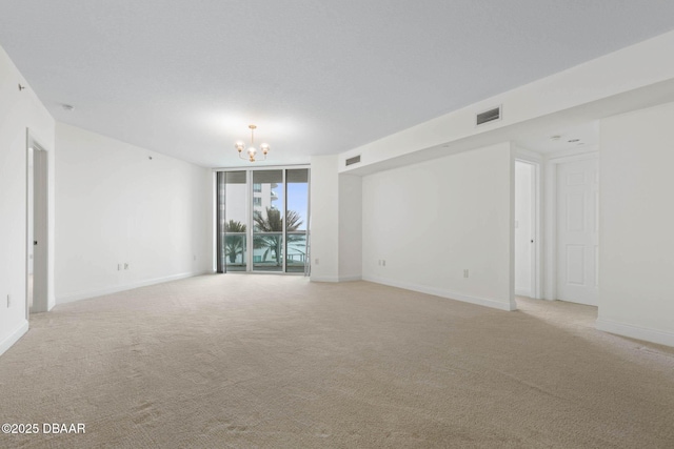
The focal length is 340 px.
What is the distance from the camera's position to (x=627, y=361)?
9.38ft

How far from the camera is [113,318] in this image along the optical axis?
425 cm

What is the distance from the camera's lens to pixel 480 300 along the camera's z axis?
16.5 ft

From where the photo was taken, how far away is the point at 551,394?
7.42 ft

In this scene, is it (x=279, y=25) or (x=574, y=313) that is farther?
(x=574, y=313)

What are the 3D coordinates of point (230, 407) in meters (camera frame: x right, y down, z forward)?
(-0.66, 1.14, 2.10)

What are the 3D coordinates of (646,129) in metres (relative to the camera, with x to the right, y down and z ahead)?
(3.08, -0.94, 3.38)

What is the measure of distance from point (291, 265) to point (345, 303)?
11.7ft

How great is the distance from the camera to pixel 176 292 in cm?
595

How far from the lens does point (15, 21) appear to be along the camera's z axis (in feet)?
8.43

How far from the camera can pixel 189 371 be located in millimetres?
2631

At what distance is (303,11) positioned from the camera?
246 centimetres

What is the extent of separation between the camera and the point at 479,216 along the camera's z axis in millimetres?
5113

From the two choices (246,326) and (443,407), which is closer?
(443,407)

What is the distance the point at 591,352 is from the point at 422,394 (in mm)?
1906

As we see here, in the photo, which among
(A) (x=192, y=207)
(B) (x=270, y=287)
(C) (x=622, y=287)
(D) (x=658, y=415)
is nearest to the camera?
(D) (x=658, y=415)

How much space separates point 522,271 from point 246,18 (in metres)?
5.64

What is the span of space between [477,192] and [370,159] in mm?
2064

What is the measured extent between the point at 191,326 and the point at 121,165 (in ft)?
12.8

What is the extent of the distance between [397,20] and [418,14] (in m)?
0.16

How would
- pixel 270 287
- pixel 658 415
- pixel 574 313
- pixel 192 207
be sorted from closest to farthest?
pixel 658 415 → pixel 574 313 → pixel 270 287 → pixel 192 207

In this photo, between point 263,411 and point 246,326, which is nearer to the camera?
point 263,411

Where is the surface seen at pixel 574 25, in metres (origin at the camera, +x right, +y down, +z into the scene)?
(1.85, -1.55, 2.64)
